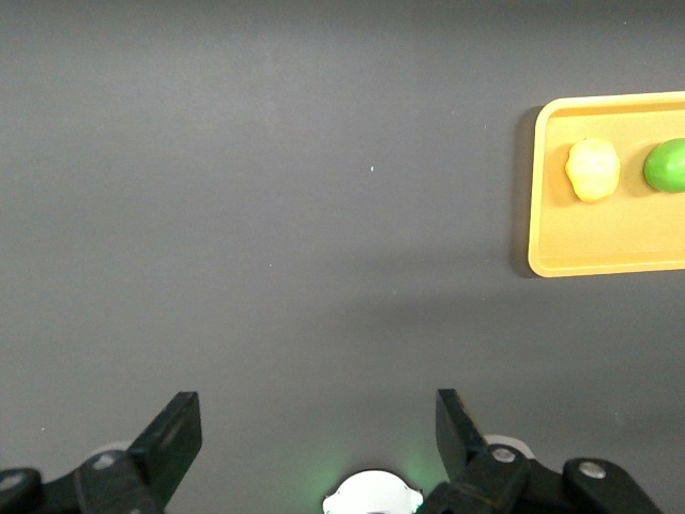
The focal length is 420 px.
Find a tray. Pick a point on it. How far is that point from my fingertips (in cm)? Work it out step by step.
Where the fingertips would meet: pixel (319, 418), depth ≈ 16.4 cm
Tray: pixel (632, 230), depth ≈ 65.4 cm
Forward = object depth - fingertip depth = 65.4 - 16.4 = 49.0 cm
Right of the fingertips ≈ 46.6 cm
Down from the fingertips ≈ -11.1 cm
Distance = √(forward² + right² + down²) = √(49.0² + 46.6² + (-11.1)²) = 68.5 cm
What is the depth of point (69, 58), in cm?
58.2
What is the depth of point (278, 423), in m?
0.739
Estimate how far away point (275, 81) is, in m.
0.595
